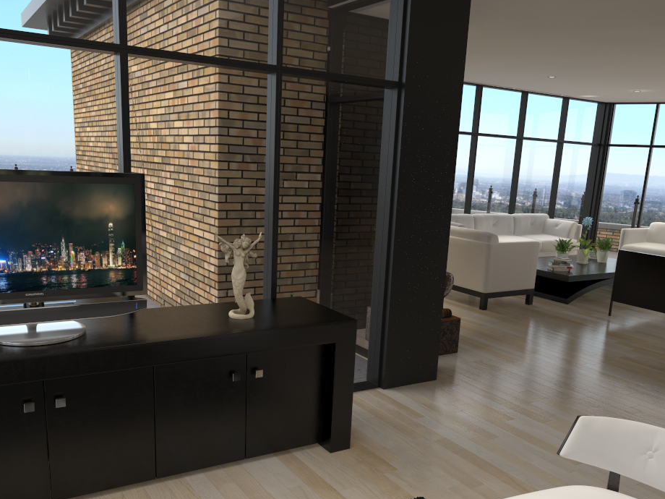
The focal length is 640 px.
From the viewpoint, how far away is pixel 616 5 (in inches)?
191

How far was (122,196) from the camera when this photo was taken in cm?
293

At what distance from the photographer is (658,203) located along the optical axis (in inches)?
435

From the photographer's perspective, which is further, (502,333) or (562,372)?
(502,333)

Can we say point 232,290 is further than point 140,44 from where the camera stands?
Yes

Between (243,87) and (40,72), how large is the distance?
1040mm

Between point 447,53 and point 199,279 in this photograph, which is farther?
point 447,53

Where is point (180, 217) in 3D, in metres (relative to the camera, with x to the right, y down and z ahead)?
(-0.84, -0.17, 3.58)

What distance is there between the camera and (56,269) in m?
2.81

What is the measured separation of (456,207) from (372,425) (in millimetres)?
6639

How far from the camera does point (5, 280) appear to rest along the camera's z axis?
271cm

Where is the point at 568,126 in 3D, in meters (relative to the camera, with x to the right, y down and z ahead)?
(3.98, -2.06, 11.03)

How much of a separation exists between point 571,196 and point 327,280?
8431 mm

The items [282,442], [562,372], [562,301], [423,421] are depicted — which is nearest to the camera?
[282,442]

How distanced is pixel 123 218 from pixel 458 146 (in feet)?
24.8

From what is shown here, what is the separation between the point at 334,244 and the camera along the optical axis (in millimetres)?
4141

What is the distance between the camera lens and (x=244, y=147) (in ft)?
12.2

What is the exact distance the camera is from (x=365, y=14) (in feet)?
13.2

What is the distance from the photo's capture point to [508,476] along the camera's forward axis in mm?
3204

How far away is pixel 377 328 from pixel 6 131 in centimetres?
253

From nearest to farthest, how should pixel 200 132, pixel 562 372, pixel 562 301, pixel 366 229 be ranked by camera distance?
pixel 200 132 < pixel 366 229 < pixel 562 372 < pixel 562 301

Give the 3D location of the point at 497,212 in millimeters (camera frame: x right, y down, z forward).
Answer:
(2679, -595, 10458)

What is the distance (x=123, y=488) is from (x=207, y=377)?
0.65 metres
